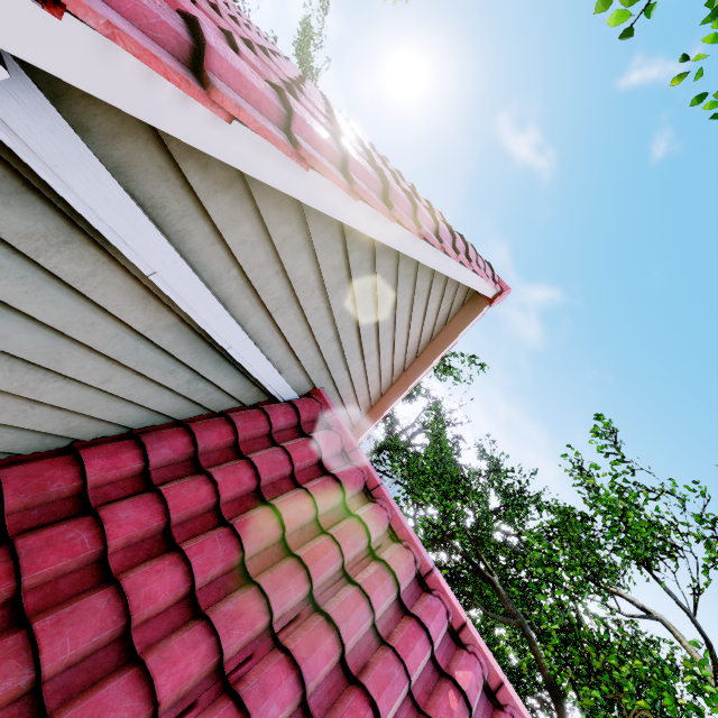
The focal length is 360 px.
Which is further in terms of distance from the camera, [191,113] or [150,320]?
[150,320]

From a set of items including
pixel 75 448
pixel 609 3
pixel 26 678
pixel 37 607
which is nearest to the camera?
pixel 26 678

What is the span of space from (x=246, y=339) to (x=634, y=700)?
5.47 meters

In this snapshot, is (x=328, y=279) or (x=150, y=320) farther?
(x=328, y=279)

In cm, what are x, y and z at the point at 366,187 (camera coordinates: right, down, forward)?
(4, -97, 204)

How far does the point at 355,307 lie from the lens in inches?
142

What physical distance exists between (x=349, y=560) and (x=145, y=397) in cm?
238

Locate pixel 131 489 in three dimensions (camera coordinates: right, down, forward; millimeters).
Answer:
(-1793, 1032, 2834)

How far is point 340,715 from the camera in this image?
2598 millimetres

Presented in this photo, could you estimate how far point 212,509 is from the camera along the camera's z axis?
308cm

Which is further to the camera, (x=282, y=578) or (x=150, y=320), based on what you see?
(x=282, y=578)

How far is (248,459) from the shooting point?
352 cm

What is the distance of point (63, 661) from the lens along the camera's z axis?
203cm

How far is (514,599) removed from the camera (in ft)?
29.6

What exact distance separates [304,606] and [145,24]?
3.64 meters

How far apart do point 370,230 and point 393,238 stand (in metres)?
0.27

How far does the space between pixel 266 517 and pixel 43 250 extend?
2.57 meters

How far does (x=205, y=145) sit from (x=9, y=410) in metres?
2.09

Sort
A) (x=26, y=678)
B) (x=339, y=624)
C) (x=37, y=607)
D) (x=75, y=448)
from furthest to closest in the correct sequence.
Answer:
(x=339, y=624) → (x=75, y=448) → (x=37, y=607) → (x=26, y=678)

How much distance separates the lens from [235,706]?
2.32 m

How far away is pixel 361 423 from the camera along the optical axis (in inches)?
307

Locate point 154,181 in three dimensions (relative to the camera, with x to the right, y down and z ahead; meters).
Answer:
(-0.91, -0.79, 1.60)

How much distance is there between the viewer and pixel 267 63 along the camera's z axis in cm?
238
